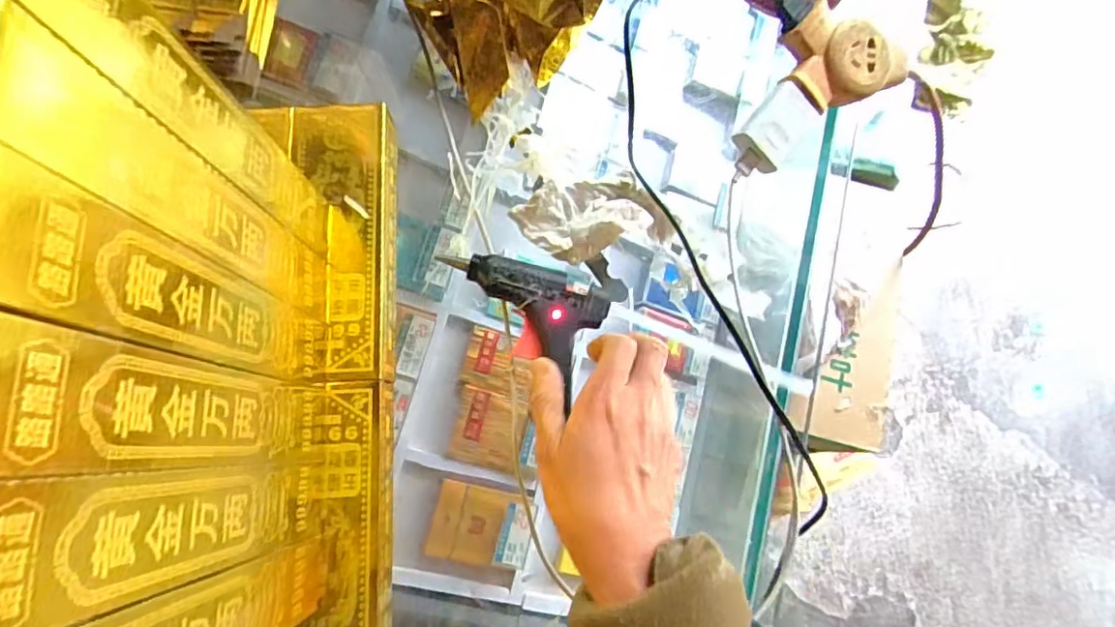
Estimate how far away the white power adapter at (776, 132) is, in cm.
42.9
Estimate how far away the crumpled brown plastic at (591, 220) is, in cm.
41.9
